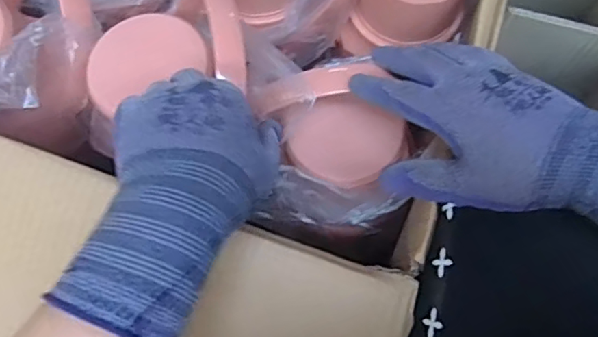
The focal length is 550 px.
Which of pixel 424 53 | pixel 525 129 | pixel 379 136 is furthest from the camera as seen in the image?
pixel 379 136

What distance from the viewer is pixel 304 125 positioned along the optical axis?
1.411 ft

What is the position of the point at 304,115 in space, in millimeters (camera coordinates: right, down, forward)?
(6, -43, 429)

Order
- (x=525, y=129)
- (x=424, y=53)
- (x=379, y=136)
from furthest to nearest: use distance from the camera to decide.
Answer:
(x=379, y=136), (x=424, y=53), (x=525, y=129)

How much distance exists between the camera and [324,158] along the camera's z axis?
0.431 meters

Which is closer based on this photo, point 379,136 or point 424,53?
point 424,53

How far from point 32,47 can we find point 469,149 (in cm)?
32.5

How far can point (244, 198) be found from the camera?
33.4cm

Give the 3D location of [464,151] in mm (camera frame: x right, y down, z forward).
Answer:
(98, -11, 317)

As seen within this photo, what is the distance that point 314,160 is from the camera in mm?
433

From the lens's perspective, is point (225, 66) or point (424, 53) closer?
point (424, 53)

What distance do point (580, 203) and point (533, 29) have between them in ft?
0.949

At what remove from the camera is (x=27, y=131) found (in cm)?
46.7

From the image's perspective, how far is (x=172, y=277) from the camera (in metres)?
0.298

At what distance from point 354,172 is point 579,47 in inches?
11.37

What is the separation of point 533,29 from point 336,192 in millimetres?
276

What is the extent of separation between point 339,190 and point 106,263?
192 millimetres

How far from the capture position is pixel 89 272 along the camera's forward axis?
0.293 metres

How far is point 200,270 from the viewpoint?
311mm

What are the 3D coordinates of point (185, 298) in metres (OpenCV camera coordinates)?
(-0.057, 0.065, 0.305)

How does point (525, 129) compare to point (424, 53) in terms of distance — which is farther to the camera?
point (424, 53)

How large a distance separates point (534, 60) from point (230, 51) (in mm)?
325

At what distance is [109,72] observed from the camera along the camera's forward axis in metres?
0.461
